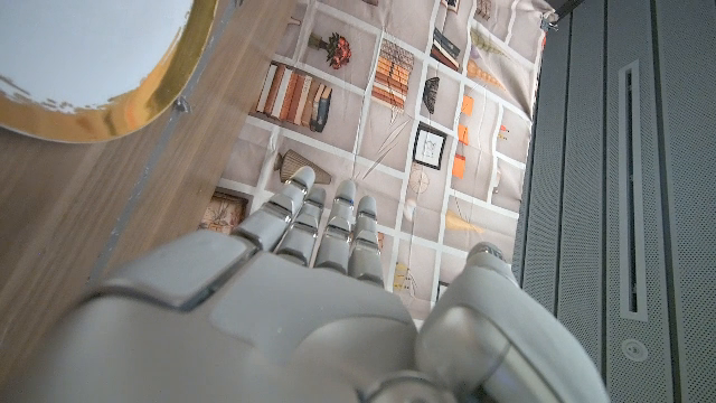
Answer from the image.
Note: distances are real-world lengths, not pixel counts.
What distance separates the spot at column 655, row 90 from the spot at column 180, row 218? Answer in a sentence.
I'd say 213.4 cm.
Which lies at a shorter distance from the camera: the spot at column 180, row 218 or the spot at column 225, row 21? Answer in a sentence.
The spot at column 225, row 21 is nearer the lens.
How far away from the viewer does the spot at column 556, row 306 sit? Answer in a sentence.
I'd say 134.1 cm.
